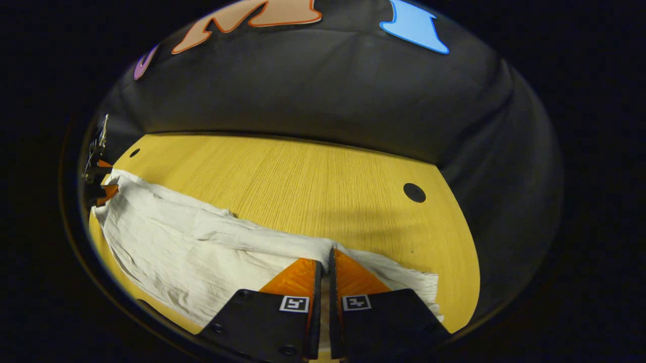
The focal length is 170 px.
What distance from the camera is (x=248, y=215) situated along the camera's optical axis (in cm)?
20.4

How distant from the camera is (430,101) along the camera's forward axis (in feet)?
0.78

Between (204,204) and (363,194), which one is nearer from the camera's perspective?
(204,204)

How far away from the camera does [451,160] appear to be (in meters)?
0.35

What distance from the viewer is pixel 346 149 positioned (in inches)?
14.19

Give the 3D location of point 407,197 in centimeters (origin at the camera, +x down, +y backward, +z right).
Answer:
(2.5, -27.4, 15.7)

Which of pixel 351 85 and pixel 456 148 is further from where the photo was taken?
pixel 456 148

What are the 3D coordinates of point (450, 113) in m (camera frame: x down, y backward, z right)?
(-0.186, -0.245, 0.289)

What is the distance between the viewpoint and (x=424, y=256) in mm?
186

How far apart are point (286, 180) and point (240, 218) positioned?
10.4 cm

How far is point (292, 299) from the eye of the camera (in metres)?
0.07

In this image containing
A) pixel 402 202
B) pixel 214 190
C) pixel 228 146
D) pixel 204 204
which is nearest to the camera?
pixel 204 204

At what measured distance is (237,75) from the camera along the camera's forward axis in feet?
0.70

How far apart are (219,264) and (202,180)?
18.3 cm

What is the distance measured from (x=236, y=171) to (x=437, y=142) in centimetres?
45.1

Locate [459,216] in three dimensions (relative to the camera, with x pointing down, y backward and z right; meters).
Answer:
(0.075, -0.251, 0.293)

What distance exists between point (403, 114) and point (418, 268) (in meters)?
0.32

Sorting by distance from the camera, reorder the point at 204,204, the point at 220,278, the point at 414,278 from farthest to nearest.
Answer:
the point at 204,204 → the point at 414,278 → the point at 220,278

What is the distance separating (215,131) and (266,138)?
5.80 inches

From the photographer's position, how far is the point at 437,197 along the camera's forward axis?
11.19 inches

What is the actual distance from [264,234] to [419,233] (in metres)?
0.23

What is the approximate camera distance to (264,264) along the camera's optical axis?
5.67 inches

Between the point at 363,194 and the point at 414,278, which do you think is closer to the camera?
the point at 414,278
